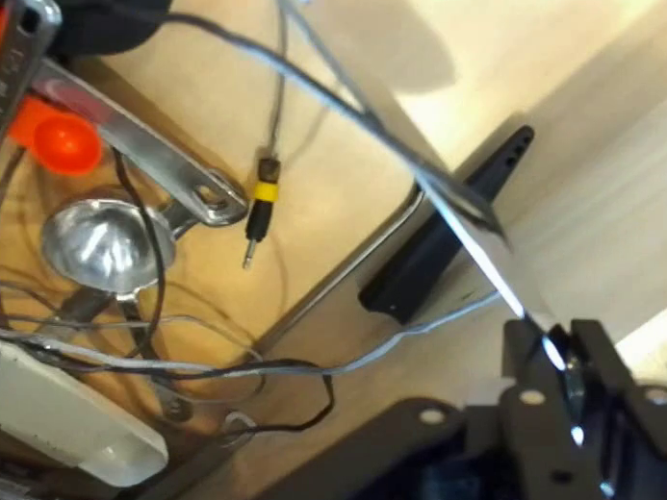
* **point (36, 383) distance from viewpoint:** 280 millimeters
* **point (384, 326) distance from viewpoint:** 289 millimeters
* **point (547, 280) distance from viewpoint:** 237 millimeters
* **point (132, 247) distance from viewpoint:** 251 millimeters
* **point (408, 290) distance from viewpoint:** 273 millimeters
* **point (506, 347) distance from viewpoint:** 155 millimeters
